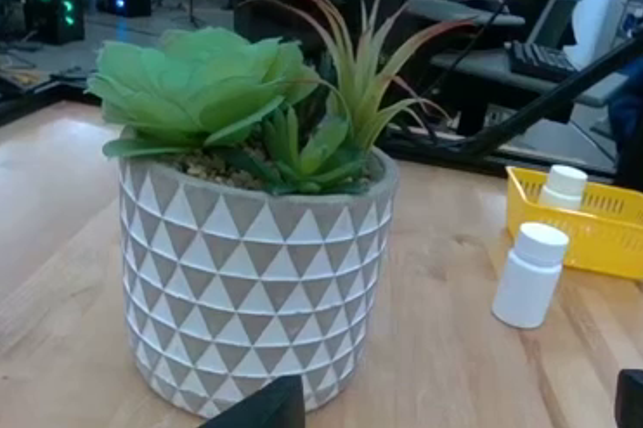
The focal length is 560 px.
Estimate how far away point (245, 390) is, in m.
0.269
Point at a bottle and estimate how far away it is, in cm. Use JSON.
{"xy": [532, 267], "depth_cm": 39.6}
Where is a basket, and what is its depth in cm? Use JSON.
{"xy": [621, 233], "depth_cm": 49.5}
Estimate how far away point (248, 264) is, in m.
0.234
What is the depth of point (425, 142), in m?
0.737
